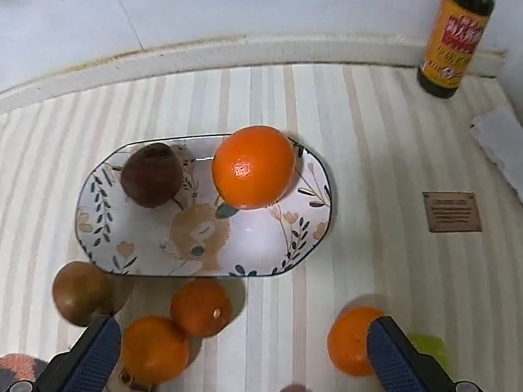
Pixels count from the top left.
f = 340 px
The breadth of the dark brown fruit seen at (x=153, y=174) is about 2.5 inches.
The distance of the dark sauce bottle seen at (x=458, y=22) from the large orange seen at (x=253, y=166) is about 11.6 inches.
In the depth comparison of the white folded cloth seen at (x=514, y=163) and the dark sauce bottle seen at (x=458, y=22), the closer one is the dark sauce bottle.
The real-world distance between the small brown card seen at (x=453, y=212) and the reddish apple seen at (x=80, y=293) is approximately 15.9 inches.
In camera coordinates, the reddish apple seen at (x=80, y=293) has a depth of 11.3 inches.
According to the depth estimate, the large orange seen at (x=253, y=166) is 11.4 inches from the camera.
